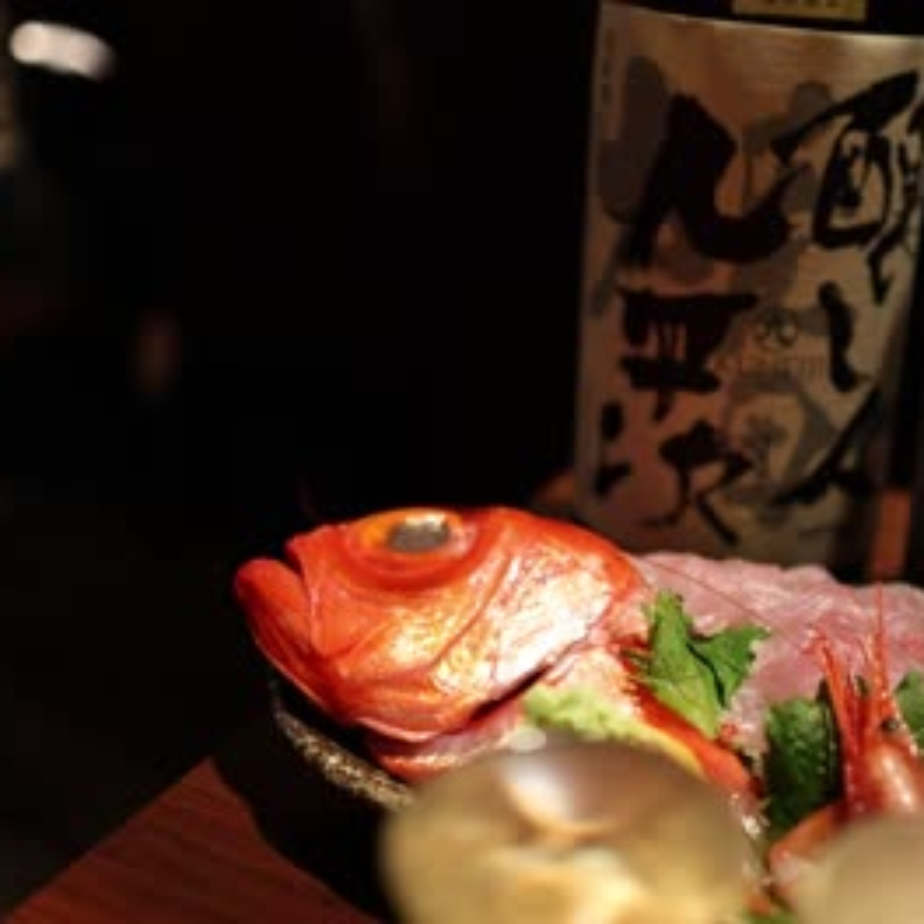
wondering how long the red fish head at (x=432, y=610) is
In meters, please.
approximately 0.096m
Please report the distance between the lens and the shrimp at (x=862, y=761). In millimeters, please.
approximately 494mm
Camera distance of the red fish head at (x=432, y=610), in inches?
approximately 20.9in
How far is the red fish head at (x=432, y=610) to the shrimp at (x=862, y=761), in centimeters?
approximately 11.4cm
